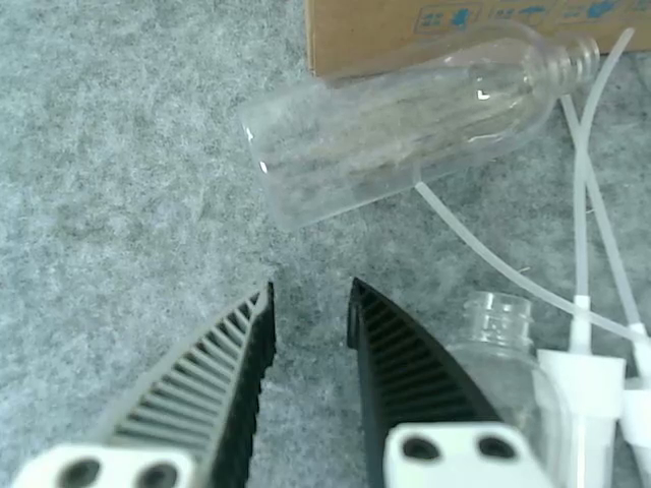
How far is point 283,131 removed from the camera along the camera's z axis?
0.164 meters

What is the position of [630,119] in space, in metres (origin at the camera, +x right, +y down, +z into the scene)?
(0.114, -0.049, 0.171)

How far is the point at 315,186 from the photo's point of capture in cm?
16.3

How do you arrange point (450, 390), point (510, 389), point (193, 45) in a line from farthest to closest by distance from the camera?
point (193, 45)
point (510, 389)
point (450, 390)

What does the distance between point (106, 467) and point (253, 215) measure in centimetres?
11.0

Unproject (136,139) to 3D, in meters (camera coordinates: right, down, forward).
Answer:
(-0.073, -0.043, 0.179)

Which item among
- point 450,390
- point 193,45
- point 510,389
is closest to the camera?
point 450,390

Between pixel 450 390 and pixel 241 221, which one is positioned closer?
pixel 450 390

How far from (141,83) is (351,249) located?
107 millimetres

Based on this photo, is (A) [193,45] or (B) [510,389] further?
(A) [193,45]

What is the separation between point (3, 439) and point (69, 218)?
84mm

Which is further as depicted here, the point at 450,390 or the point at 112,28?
the point at 112,28

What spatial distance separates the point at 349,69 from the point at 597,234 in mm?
109

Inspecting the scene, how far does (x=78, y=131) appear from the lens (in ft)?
0.594

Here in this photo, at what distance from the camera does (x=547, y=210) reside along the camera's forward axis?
0.167 m

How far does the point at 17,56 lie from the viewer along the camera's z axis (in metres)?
0.190

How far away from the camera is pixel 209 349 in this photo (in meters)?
0.107

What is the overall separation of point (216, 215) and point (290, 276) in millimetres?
36

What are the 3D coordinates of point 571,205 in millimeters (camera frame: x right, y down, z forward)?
(89, -16, 167)

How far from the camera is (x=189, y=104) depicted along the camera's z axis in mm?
180

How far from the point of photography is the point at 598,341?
6.17 inches

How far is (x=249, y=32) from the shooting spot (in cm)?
18.5
